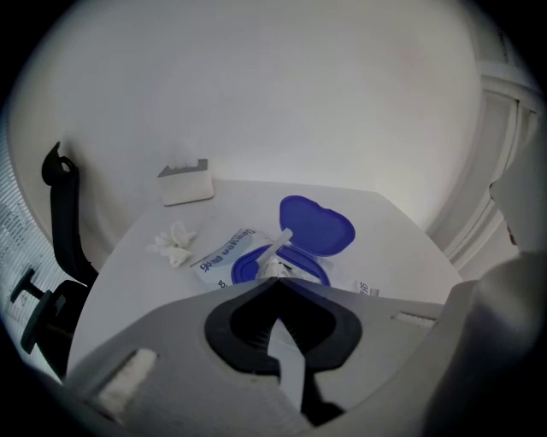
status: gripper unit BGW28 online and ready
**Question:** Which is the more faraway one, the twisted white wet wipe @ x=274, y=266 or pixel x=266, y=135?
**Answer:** pixel x=266, y=135

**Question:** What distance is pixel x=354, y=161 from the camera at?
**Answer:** 38.3 centimetres

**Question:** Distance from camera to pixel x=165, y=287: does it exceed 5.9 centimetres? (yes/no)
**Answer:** yes

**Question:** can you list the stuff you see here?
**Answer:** wipes pack, crumpled tissue, tissue box, table, black chair, gripper

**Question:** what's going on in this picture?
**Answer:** a gripper is reaching over a white table that has an open pack of wipes, a crumpled white wipe or tissue and a tissue box on it.

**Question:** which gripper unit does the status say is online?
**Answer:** the unit that's online is BGW28.

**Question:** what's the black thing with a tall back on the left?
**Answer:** an office chair

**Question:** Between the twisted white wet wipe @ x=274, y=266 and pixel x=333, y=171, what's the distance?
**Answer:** 39.3 centimetres

